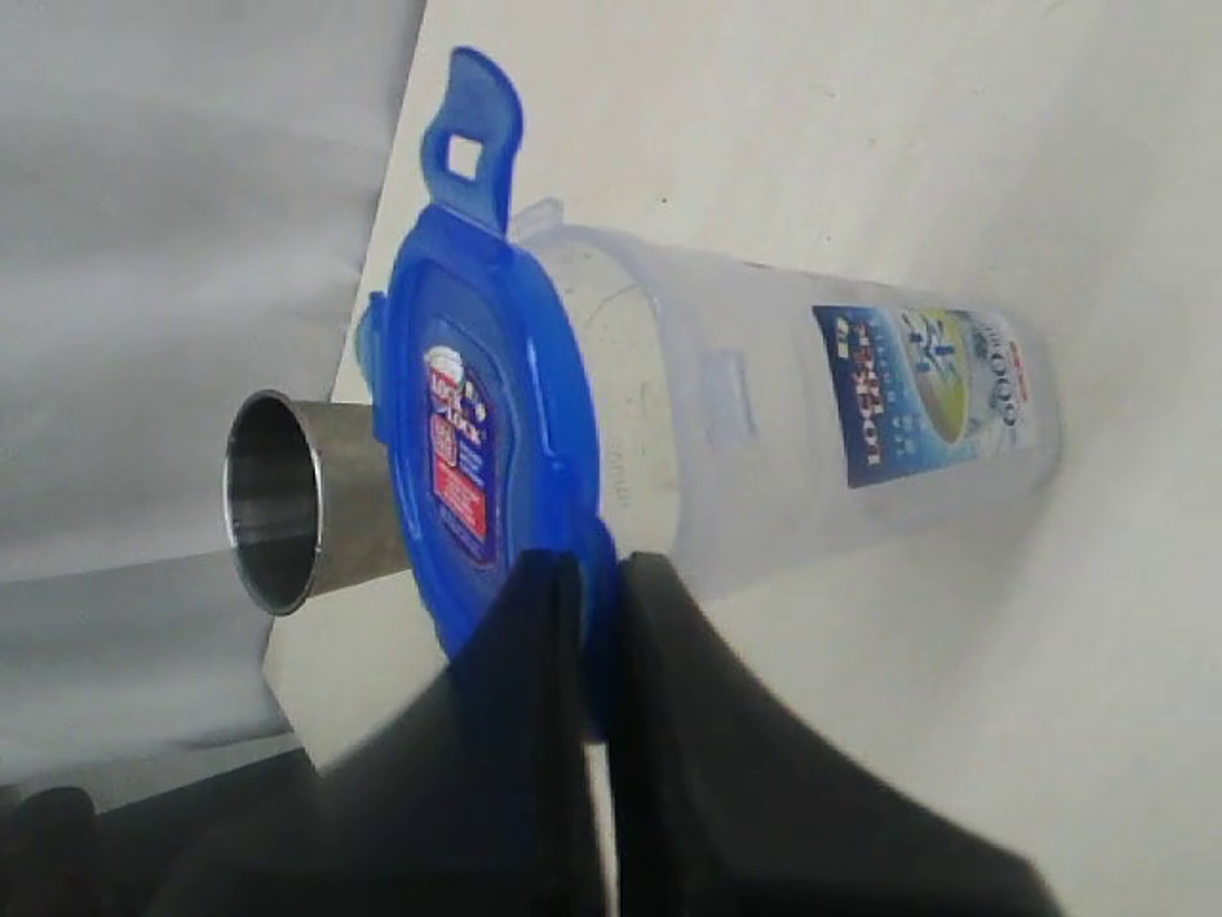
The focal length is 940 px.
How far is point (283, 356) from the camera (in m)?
0.566
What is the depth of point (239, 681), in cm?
67.2
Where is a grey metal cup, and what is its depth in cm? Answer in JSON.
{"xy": [281, 507], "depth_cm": 41.9}
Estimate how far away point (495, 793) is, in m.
0.063
